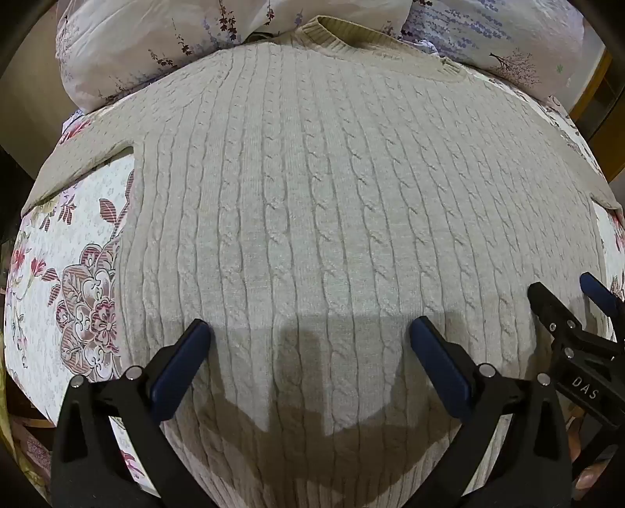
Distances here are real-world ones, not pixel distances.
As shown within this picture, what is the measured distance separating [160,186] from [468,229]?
0.206 m

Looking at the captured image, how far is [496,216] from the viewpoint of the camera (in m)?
0.124

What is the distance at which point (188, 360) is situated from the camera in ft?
0.284

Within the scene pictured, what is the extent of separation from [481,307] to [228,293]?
13.9cm

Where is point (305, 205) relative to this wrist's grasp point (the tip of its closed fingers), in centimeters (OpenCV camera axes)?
(-0.4, -6.4, 0.0)

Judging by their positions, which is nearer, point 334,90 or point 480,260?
point 480,260

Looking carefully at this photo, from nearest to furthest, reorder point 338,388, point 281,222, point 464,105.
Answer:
point 338,388 → point 281,222 → point 464,105

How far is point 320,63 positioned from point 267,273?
0.692 ft

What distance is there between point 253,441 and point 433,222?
0.508 ft

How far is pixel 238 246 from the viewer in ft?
0.410

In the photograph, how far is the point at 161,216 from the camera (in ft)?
0.440

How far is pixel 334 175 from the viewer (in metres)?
0.136

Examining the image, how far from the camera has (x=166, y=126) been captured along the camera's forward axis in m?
0.164

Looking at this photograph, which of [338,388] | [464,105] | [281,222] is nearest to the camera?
[338,388]

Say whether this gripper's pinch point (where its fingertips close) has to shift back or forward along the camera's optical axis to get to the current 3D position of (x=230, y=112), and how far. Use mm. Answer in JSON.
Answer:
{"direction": "forward", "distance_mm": 30}

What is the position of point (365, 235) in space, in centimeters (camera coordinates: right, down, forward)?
(2.8, -1.2, 12.4)

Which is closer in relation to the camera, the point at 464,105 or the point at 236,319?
the point at 236,319

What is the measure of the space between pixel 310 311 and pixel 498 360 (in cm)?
11.4

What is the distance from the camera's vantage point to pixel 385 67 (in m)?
0.176

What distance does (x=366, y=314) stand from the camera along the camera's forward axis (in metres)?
0.113

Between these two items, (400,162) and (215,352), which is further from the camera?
(400,162)

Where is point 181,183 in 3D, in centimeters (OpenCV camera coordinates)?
(-9.0, -5.1, 14.0)

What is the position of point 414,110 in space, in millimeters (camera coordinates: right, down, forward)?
(82, -120, 155)

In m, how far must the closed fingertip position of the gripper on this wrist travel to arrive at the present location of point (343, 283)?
0.030

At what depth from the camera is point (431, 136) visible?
0.145 m

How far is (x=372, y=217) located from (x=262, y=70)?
0.623 ft

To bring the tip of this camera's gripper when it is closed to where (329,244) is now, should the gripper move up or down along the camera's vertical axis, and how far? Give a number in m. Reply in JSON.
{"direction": "up", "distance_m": 0.042}
